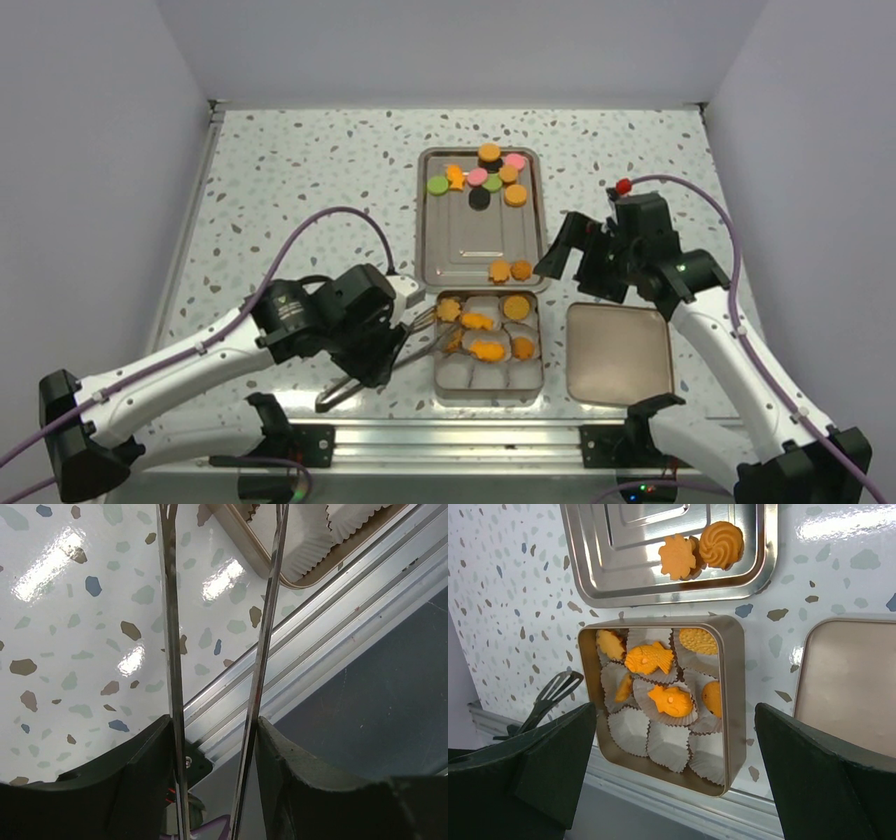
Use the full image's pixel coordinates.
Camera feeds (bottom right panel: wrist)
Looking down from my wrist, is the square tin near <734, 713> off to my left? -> no
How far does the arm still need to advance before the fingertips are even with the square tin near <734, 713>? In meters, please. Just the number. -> 0.07
